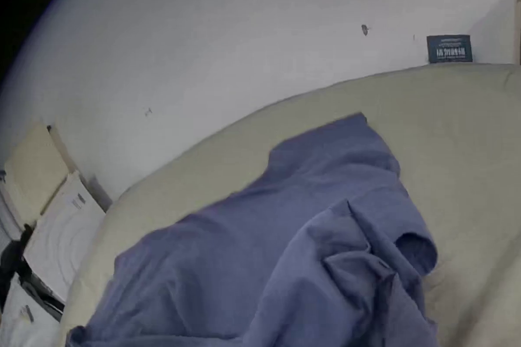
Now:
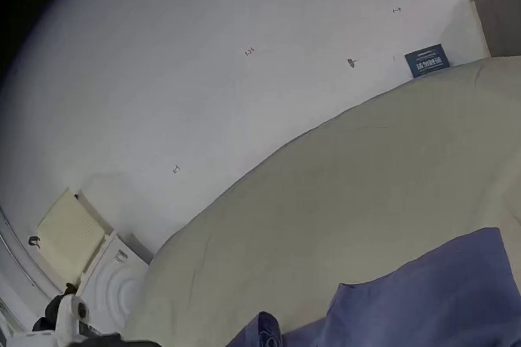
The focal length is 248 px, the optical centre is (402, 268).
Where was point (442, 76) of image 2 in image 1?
[463, 70]
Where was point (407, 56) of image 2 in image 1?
[429, 39]
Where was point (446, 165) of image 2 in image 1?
[456, 197]
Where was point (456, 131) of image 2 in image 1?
[475, 147]
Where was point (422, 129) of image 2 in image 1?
[431, 131]
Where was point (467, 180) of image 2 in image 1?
[483, 232]
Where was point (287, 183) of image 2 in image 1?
[251, 159]
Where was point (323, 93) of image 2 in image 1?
[324, 57]
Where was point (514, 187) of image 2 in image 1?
out of view
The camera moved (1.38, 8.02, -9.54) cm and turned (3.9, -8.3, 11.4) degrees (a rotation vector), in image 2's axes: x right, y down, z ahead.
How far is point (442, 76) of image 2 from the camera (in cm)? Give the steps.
Match in image 1: (463, 70)
Lens distortion: too large to triangulate
Depth ≈ 72.8 cm
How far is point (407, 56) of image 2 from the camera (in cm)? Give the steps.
Match in image 1: (429, 39)
Lens distortion: too large to triangulate
Depth ≈ 80.9 cm
